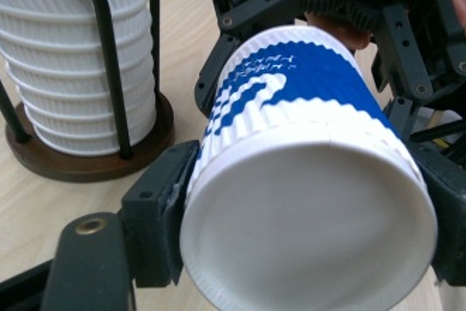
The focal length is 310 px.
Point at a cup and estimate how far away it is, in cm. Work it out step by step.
Position in the image: (309, 233)
Edge pixels: (195, 168), (417, 168)
Apparent size = 417 - 195 = 222 px
True size ~ 4.8 cm
Distance = focal length * true size / apparent size = 310 * 4.8 / 222 = 6.7 cm
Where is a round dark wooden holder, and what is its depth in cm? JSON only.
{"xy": [60, 166], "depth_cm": 18.5}
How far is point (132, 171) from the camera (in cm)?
20.3
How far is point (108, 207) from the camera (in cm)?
18.5
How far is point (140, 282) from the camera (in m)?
0.073
